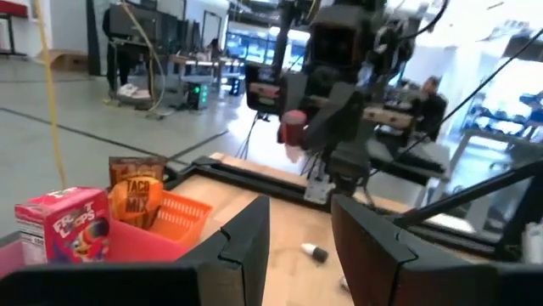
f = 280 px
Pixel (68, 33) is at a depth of 4.754 metres.
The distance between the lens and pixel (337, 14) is 0.257 metres.
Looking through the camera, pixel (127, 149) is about 2.762 metres away.
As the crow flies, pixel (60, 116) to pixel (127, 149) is 1.200 metres.
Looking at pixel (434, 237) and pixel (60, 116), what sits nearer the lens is pixel (434, 237).
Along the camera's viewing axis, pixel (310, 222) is 0.582 metres out.
